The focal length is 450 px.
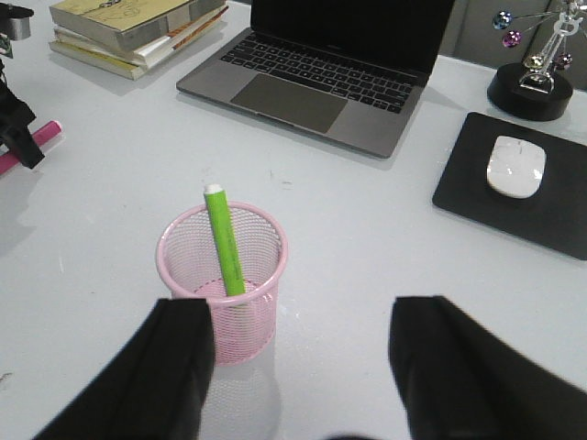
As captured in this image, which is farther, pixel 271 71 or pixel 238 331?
pixel 271 71

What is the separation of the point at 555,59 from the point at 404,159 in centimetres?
26.9

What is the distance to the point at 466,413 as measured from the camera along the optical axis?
0.076 meters

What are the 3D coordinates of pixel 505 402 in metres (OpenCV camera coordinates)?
(0.035, 0.032, 0.074)

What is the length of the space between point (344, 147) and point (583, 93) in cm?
40.4

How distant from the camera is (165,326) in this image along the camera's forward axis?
0.100m

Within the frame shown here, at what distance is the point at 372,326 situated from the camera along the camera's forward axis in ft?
1.273

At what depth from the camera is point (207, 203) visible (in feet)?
1.047

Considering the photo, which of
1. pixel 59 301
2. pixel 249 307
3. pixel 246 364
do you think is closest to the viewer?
pixel 249 307

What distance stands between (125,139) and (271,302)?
31.6cm

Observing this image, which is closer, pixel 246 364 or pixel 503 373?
pixel 503 373

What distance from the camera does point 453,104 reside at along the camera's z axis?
637 mm

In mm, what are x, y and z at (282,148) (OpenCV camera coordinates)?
(-10, -74, 546)

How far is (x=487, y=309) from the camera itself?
0.408m

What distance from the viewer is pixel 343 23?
67.5 cm

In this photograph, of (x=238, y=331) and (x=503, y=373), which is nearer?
(x=503, y=373)

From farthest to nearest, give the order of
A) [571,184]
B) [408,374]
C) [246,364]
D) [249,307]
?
[571,184], [246,364], [249,307], [408,374]

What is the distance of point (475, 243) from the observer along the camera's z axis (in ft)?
1.511

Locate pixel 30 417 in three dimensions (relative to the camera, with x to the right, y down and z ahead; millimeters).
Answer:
(-184, 147, 322)

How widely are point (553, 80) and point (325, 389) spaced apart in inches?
20.30

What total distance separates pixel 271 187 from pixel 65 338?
0.802ft

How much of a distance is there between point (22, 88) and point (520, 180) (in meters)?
0.625

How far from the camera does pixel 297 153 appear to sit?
541mm
